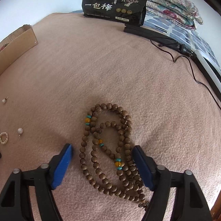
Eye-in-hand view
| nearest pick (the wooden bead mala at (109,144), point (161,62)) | The wooden bead mala at (109,144) |
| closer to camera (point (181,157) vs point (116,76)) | Point (181,157) |
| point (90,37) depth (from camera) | 20.3 cm |
